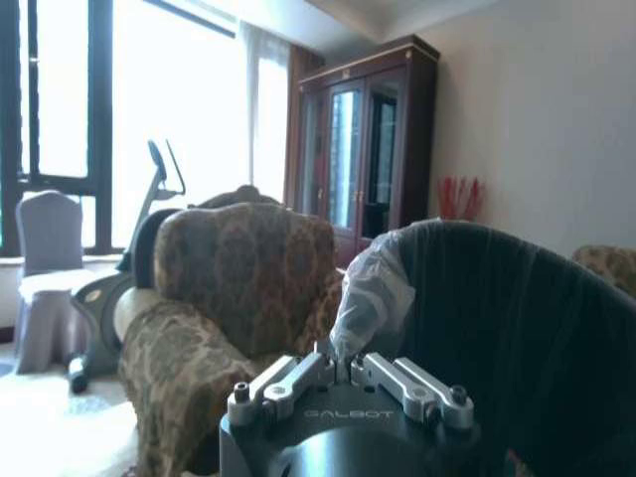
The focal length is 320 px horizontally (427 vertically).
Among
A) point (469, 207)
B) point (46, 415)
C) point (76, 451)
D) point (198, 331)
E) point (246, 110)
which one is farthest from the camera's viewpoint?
point (246, 110)

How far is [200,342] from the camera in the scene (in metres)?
0.996

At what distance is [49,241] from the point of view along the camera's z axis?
248.7 centimetres

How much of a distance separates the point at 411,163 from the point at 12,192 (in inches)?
127.03

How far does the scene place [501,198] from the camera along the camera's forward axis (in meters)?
2.494

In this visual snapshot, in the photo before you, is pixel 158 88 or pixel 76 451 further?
pixel 158 88

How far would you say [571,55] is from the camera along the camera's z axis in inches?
85.45

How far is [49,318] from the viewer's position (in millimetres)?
2177

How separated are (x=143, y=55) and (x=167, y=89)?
0.982 ft

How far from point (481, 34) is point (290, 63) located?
2091mm

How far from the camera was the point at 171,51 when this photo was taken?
3.260m

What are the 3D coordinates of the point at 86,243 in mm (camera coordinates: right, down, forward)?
(-2158, 27, 2915)

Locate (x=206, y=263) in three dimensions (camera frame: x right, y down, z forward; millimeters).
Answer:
(-504, 76, 1385)

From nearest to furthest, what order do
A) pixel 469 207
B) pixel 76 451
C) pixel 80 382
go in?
pixel 76 451, pixel 80 382, pixel 469 207

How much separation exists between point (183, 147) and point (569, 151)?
3385 millimetres

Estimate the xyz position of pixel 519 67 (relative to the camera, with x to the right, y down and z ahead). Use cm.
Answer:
(146.9, -97.4, 241.3)

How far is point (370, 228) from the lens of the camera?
9.937ft

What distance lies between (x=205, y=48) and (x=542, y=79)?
3.143 m

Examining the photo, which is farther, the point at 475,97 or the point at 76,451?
the point at 475,97

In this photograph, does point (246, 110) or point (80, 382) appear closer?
point (80, 382)

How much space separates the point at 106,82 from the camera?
290.8cm

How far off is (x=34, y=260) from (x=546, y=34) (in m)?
3.984

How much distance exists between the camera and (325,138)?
350.8cm
